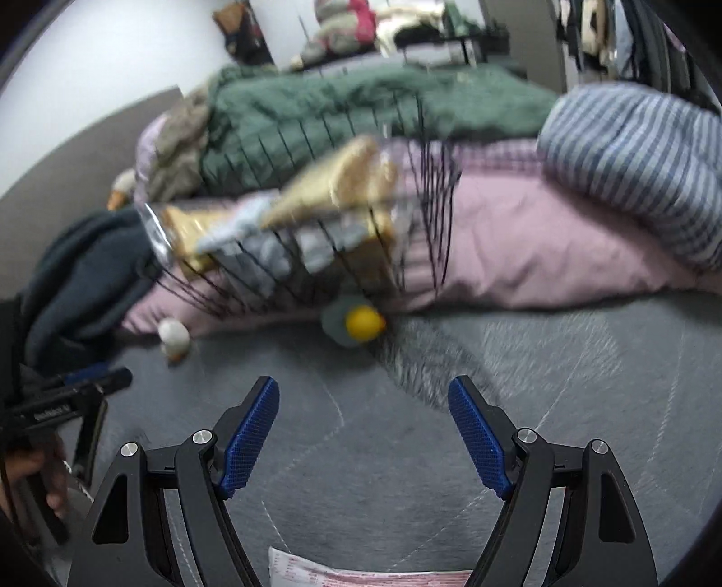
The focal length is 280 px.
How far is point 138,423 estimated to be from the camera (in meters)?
0.232

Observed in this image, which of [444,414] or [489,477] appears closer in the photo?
[489,477]

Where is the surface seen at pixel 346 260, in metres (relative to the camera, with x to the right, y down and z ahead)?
(-0.013, -0.034, 0.218)

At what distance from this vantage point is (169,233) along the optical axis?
22.4 cm

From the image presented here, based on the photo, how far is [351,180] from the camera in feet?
0.670

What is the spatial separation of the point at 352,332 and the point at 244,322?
0.138m

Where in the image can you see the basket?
(316, 271)

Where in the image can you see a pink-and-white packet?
(361, 574)

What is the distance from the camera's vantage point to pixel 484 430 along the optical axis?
0.076 m

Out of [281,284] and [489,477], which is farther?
[281,284]

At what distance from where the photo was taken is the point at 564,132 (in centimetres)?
20.8

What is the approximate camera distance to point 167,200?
0.601 metres

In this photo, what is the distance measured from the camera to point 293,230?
0.672 feet

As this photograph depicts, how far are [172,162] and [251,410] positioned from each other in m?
0.809

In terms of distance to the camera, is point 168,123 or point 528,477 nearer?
point 528,477

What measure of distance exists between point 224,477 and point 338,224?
17.6 centimetres

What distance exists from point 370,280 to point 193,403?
229 millimetres

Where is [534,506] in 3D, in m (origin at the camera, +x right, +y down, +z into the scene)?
(0.041, 0.048, 0.043)

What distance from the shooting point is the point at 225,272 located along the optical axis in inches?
9.37
